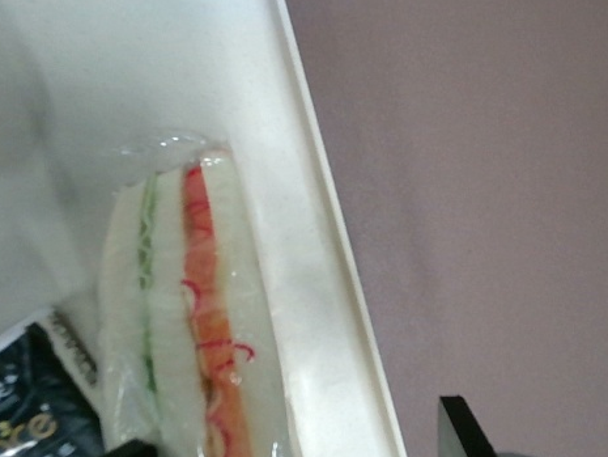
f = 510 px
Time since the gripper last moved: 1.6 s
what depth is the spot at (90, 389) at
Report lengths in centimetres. Somewhere near 18.9 cm.
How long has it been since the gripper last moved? 1.6 seconds
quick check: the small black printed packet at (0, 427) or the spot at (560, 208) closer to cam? I'd say the small black printed packet at (0, 427).
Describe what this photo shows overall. A plastic-wrapped sandwich with green and red fillings lies in a white tray, next to a dark printed packet at the lower left. The tray's edge runs diagonally through the view, with a plain purplish-grey surface to its right. Dark gripper tips poke in at the bottom of the picture.
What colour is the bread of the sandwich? The bread is white.
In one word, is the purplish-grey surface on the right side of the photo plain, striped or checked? Plain
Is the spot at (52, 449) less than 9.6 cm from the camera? no
